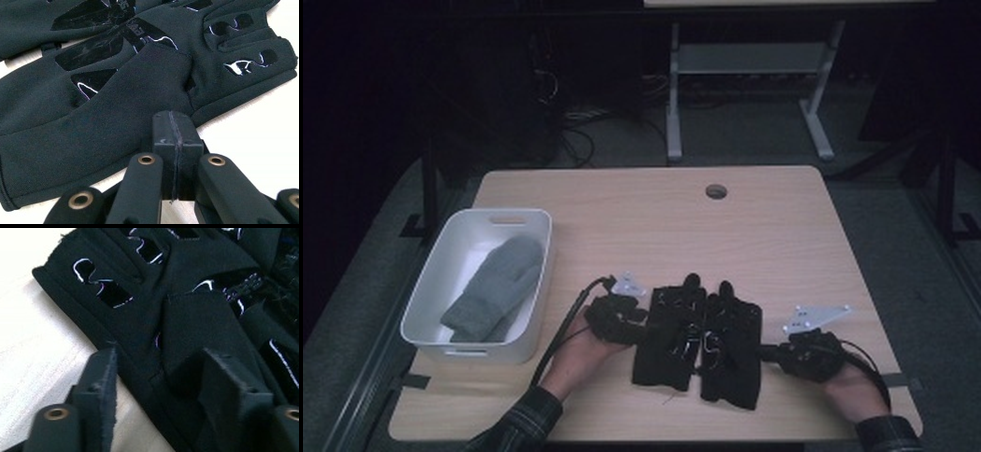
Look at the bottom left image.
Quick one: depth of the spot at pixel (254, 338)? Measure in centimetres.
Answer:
Around 10.8 centimetres
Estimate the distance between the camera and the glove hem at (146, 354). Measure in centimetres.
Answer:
Around 10.1 centimetres
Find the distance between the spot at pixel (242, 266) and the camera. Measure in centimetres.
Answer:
Around 13.5 centimetres
